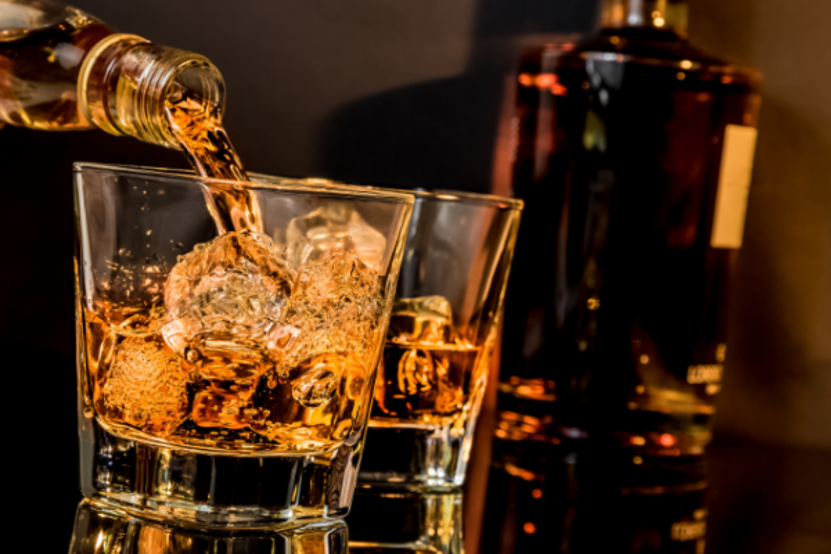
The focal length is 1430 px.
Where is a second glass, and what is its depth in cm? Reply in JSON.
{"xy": [439, 338], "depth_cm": 43.9}
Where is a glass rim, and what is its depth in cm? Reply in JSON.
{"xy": [258, 184], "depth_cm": 35.7}
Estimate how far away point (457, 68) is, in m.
0.587
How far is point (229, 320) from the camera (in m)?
0.361
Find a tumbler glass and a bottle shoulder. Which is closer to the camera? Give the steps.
Tumbler glass: pixel (227, 344), depth ≈ 36.1 cm
Bottle shoulder: pixel (637, 54), depth ≈ 51.3 cm
Depths: 36.1 < 51.3
Answer: tumbler glass
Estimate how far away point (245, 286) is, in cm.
36.0
